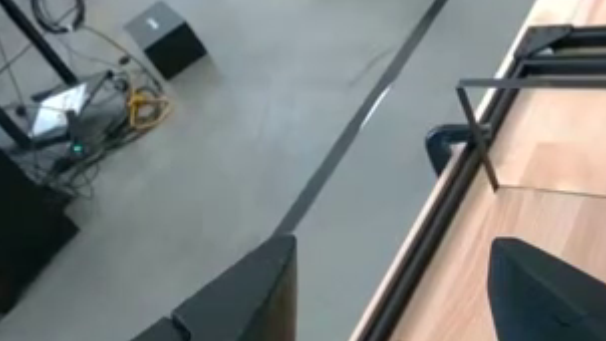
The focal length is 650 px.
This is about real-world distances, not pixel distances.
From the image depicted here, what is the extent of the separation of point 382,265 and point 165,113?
1.694 m

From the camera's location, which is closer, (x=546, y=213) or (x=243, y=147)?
(x=546, y=213)

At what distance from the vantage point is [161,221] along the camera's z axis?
254.4cm

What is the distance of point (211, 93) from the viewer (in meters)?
3.096

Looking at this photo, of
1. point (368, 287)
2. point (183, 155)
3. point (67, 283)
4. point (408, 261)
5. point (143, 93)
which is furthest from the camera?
point (143, 93)

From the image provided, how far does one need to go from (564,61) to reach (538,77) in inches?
1.48

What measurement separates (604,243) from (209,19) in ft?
11.205

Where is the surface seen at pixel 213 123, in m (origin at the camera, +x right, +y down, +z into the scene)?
(-0.390, -0.209, 2.884)

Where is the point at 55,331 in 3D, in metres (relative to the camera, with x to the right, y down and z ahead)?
(-0.873, 0.570, 2.352)

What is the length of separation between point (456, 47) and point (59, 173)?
6.268 ft

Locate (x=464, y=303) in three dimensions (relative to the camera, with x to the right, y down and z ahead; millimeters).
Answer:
(155, 127, 616)

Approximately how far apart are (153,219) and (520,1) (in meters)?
1.664

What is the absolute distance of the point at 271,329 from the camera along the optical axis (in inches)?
3.28

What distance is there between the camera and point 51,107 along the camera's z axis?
337.0 cm

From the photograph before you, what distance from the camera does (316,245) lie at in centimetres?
203.9

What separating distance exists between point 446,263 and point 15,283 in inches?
91.92

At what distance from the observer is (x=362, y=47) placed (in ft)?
9.083

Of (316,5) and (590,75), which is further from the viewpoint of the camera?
(316,5)

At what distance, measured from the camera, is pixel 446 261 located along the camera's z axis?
26.00 inches

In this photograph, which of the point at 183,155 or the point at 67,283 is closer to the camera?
the point at 67,283

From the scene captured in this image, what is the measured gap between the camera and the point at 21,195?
257.0 centimetres

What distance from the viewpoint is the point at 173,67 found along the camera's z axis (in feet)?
11.206

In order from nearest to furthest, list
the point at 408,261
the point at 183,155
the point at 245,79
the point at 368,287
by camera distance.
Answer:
1. the point at 408,261
2. the point at 368,287
3. the point at 183,155
4. the point at 245,79
